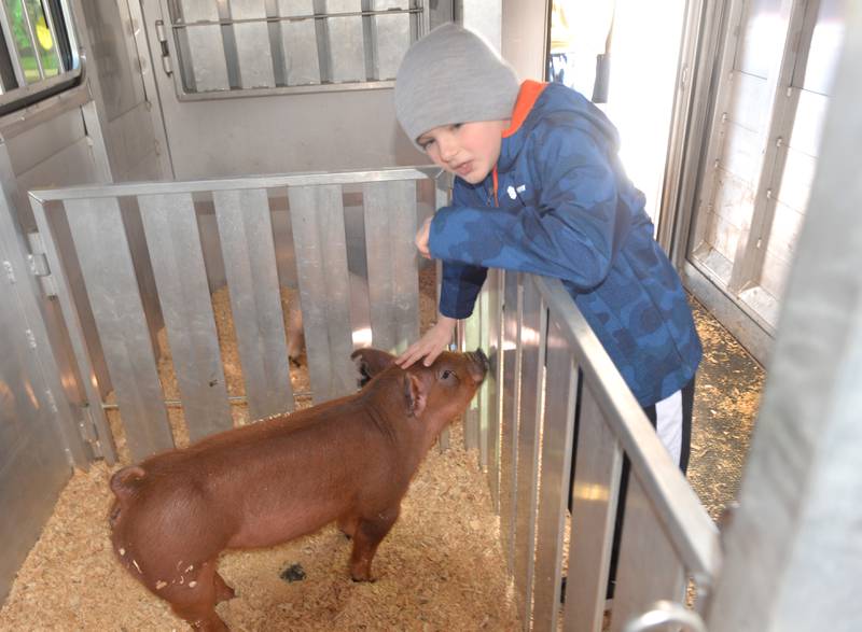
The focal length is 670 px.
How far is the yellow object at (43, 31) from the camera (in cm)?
294.1
